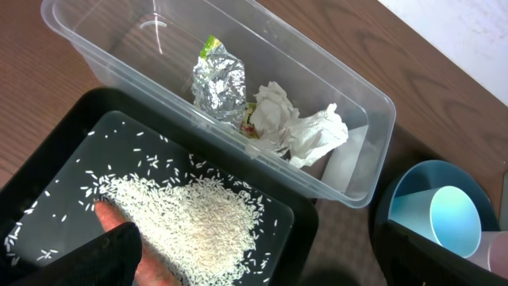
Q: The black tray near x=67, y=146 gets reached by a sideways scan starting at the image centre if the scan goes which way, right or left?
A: Left
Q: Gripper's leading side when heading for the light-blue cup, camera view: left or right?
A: Right
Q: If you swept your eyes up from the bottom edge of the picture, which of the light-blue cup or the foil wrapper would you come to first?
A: The light-blue cup
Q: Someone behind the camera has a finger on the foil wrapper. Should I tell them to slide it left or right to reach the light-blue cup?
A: Right
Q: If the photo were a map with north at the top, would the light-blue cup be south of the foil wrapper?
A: Yes
